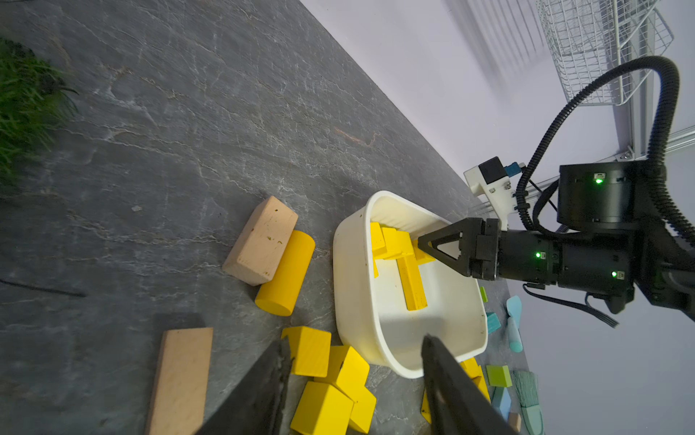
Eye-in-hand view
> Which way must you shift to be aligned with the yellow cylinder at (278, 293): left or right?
left
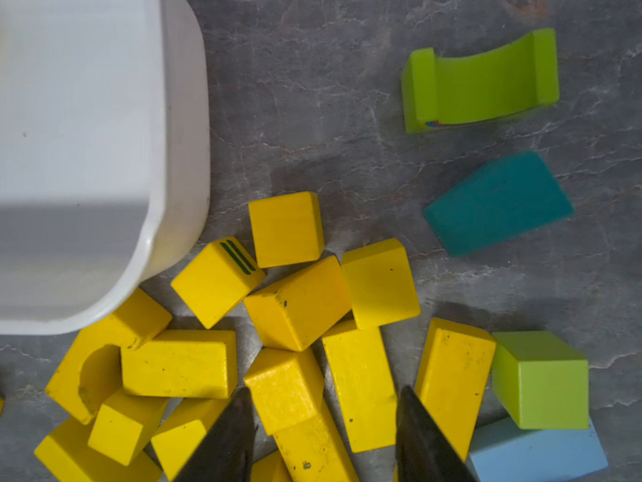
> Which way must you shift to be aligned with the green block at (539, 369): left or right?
right
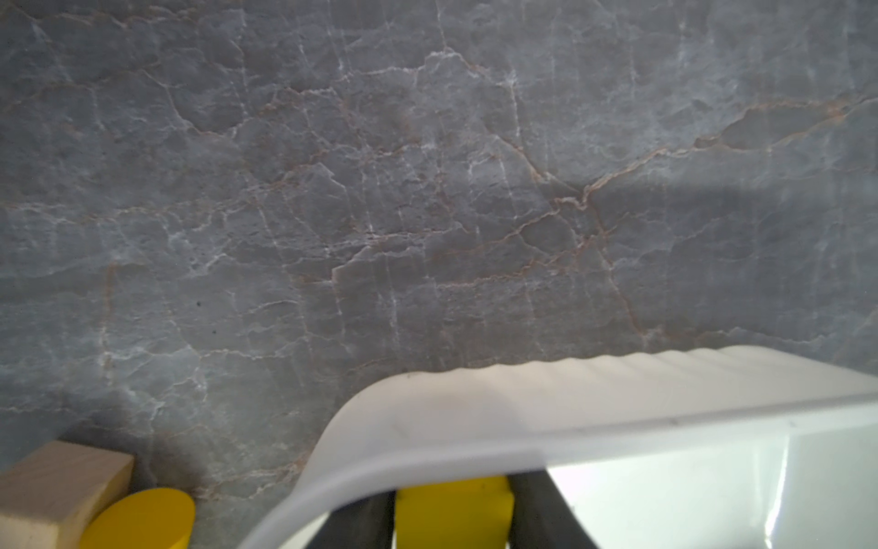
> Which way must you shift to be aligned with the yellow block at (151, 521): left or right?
left
